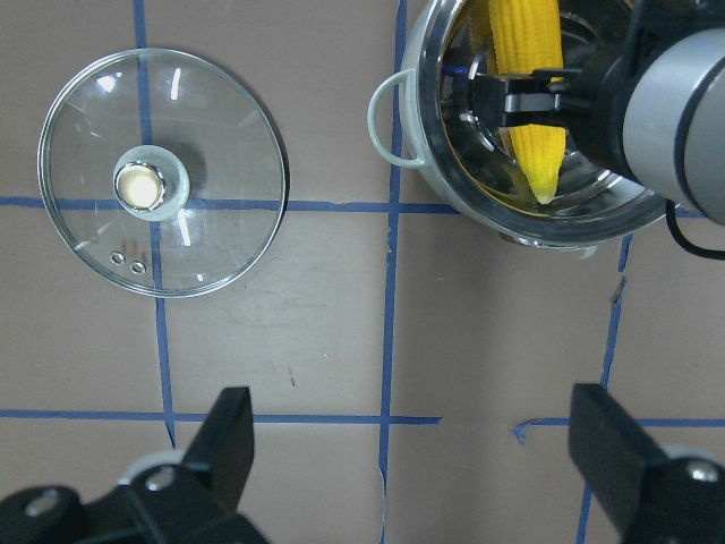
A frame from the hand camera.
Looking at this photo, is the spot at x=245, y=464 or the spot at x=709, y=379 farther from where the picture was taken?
The spot at x=709, y=379.
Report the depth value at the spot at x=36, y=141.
~510 mm.
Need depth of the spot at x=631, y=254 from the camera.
~547 mm.
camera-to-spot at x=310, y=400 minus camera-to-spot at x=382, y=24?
~95 mm.
